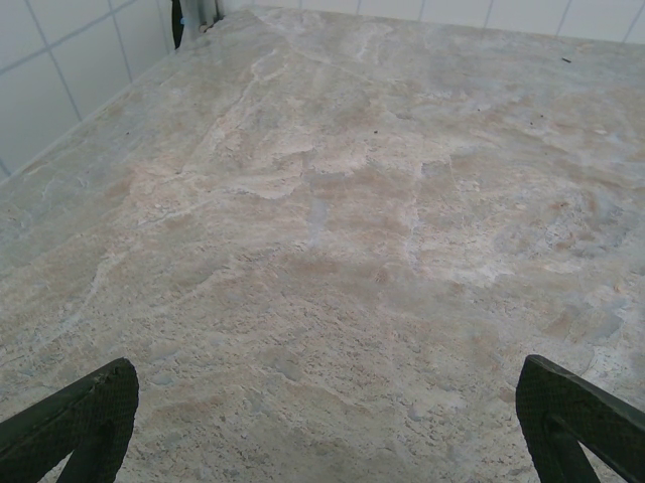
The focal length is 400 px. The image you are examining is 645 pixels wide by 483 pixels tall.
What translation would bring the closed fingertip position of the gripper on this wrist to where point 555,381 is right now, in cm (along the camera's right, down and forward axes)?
(4.7, -0.5, -1.6)

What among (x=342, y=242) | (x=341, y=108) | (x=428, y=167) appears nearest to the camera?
(x=342, y=242)

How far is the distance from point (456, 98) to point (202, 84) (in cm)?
20.3

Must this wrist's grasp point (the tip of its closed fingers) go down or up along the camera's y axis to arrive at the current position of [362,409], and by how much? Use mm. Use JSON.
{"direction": "down", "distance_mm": 25}

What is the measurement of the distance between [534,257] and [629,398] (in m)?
0.070

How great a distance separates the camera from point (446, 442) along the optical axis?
13.1 cm

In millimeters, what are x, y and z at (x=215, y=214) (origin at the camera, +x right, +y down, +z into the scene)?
(-56, -15, 207)

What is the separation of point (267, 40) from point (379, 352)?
0.344m

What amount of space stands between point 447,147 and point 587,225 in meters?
0.094

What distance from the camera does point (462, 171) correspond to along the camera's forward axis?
0.239m

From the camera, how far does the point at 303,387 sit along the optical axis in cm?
14.3

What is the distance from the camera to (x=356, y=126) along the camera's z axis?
274mm

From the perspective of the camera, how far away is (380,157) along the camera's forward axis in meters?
0.248

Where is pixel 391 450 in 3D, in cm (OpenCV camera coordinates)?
(2.3, 6.8, 12.9)

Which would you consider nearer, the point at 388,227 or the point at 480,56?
the point at 388,227

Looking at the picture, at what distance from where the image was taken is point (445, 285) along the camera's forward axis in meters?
0.178

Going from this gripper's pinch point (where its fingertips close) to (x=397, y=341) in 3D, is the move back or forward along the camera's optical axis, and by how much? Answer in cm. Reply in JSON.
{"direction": "forward", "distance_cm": 6.2}

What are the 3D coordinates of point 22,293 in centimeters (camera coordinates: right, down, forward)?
(-12.9, 2.2, 16.9)

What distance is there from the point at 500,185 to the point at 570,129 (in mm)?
100

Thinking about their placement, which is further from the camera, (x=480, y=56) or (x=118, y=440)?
(x=480, y=56)

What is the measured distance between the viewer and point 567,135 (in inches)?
10.76

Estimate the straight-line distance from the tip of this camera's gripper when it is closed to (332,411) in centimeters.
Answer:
4.9

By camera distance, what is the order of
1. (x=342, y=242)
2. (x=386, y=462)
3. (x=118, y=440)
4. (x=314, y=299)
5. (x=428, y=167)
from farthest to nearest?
(x=428, y=167) > (x=342, y=242) > (x=314, y=299) > (x=386, y=462) > (x=118, y=440)

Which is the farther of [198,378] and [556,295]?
[556,295]

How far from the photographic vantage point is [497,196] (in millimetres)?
224

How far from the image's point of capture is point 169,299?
16.9 centimetres

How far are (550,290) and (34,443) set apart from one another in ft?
0.619
